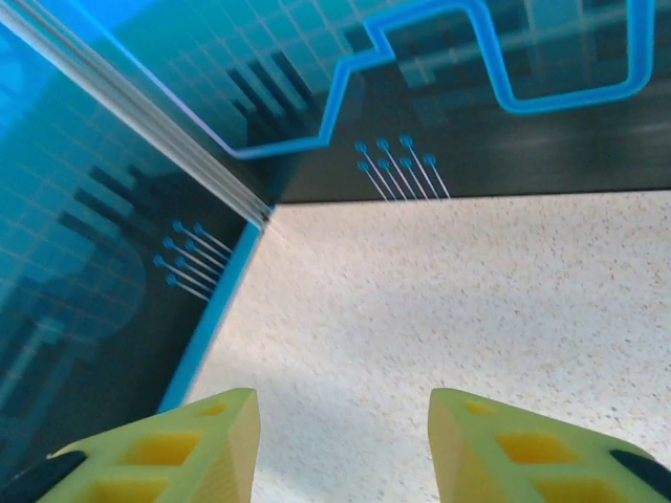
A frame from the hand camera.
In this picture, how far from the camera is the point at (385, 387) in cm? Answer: Approximately 52 centimetres.
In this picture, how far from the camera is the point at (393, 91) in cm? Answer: Approximately 48 centimetres.
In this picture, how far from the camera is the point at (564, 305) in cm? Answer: Approximately 46 centimetres.
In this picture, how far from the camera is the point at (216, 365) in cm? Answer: Approximately 71 centimetres.
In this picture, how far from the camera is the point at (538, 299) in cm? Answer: Approximately 48 centimetres.
